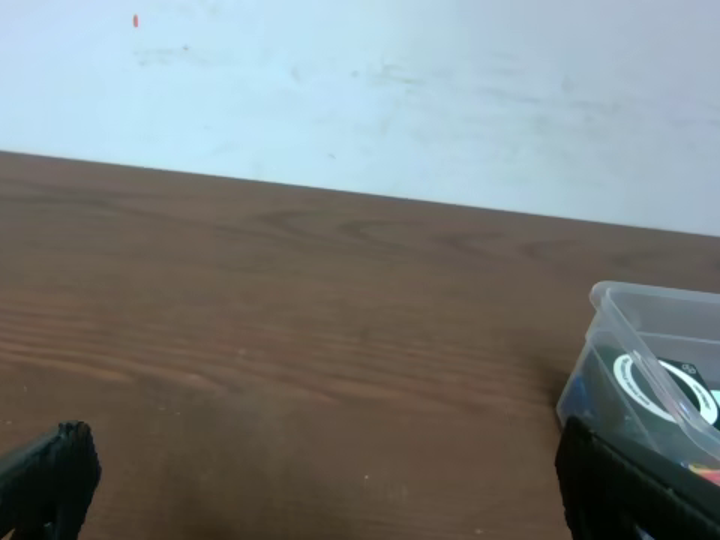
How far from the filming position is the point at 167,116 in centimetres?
54.3

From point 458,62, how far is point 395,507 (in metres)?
0.45

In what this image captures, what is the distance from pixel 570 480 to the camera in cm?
8.9

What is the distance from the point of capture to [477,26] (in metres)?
0.52

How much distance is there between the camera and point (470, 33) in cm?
52.3

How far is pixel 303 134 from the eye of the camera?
56.7 centimetres

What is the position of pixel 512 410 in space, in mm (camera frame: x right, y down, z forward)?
(105, 98, 348)

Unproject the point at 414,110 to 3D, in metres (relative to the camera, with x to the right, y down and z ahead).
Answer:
(0.061, -0.181, 0.561)

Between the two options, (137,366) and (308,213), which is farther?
(308,213)

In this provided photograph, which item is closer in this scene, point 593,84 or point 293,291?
point 293,291

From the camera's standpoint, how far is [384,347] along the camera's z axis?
1.252 ft

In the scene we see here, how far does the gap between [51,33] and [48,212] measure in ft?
0.65

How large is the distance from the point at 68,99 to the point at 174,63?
0.14 metres

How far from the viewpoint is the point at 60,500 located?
8.4 centimetres

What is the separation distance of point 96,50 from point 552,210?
22.53 inches

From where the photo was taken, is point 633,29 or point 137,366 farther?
point 633,29

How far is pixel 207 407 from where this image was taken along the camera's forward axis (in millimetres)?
299
